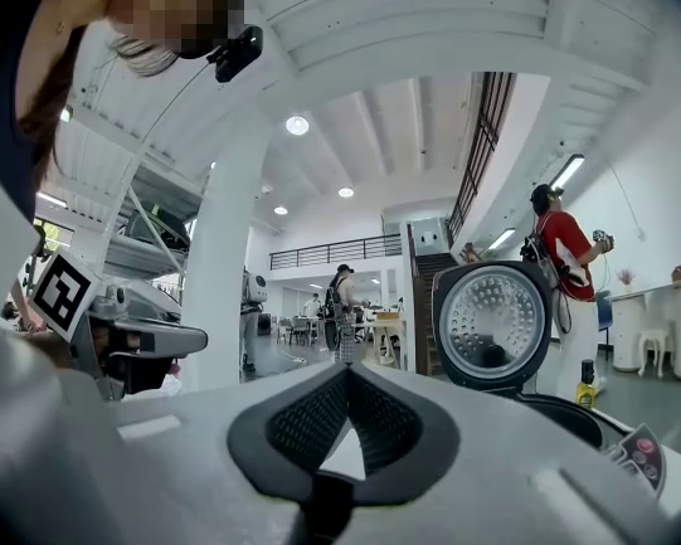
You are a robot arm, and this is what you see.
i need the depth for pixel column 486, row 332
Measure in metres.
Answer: ~0.32 metres
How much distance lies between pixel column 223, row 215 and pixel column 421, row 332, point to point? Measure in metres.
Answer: ~2.31 metres
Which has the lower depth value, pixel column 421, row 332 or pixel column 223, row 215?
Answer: Pixel column 223, row 215
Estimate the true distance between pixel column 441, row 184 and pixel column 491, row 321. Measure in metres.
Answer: ~6.62 metres
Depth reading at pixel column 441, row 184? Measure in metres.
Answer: ~5.40 metres
